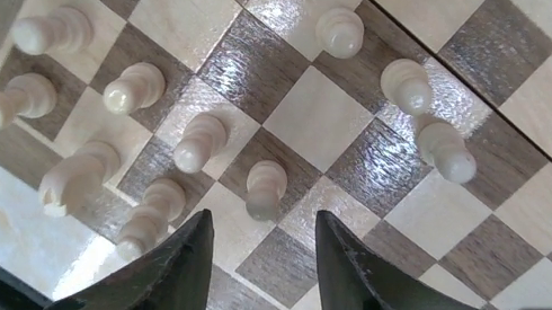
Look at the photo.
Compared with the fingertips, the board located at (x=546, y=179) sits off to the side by 106 mm right.
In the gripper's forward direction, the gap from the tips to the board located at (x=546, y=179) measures 20 mm.
